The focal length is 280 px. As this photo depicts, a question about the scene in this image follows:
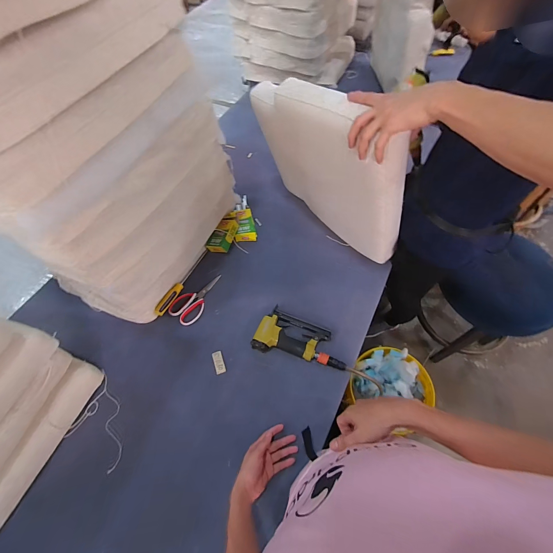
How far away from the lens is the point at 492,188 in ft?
1.93

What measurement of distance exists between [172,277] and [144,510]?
55.5 centimetres

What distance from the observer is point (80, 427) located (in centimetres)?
70.8

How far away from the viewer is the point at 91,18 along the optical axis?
0.42 meters

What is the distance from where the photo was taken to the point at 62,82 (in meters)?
0.41

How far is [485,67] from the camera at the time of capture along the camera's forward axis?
559mm

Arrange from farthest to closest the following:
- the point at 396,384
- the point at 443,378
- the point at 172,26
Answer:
the point at 443,378, the point at 396,384, the point at 172,26

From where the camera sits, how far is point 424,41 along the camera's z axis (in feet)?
3.54

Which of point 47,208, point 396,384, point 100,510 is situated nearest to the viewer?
point 47,208

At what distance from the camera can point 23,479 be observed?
0.63 metres

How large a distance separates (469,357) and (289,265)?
117.3 centimetres

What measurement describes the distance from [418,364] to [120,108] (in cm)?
123.0

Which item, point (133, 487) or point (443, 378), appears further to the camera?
point (443, 378)

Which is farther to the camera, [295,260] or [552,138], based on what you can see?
[295,260]

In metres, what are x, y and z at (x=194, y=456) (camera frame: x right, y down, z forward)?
(-0.202, 0.442, 0.694)

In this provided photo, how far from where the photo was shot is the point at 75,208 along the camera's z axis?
0.49m

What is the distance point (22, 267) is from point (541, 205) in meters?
2.58

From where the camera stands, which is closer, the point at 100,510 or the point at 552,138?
the point at 552,138

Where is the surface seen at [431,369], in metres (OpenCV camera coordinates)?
(0.823, 0.495, 1.501)

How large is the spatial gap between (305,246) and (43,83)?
0.75 meters

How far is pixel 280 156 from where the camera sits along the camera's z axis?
0.88m

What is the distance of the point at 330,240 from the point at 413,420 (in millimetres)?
662

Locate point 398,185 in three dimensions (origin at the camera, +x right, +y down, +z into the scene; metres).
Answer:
(0.269, -0.202, 0.626)
